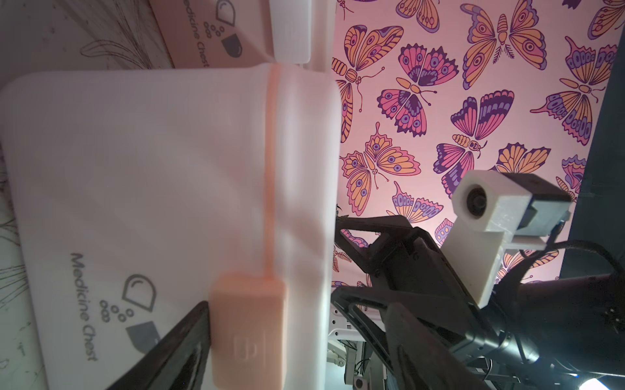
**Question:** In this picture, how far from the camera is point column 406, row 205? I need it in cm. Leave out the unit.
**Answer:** 68.9

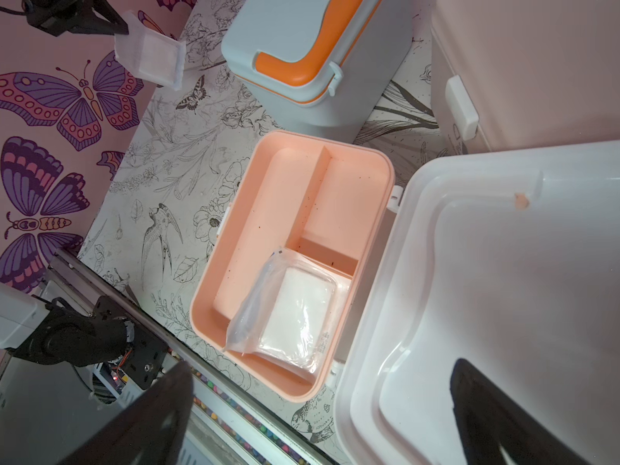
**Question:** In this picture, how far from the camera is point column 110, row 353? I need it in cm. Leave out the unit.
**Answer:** 43.3

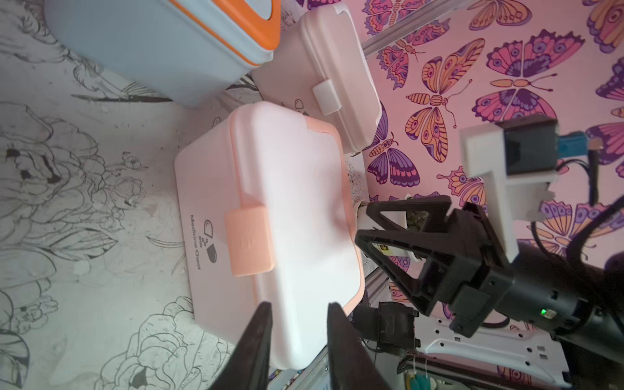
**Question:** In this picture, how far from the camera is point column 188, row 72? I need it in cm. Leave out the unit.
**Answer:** 22.4

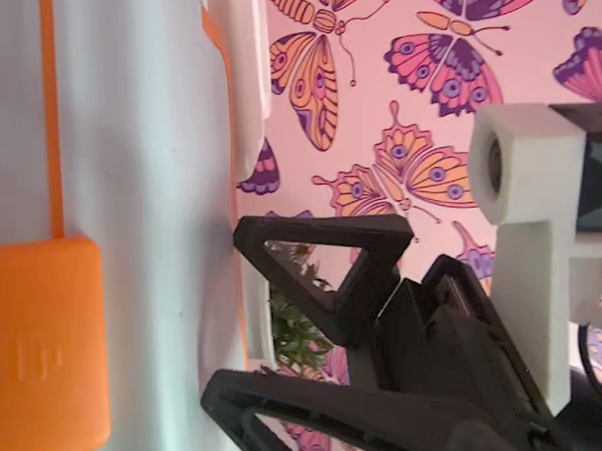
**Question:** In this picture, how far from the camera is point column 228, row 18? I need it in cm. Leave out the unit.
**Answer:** 31.5

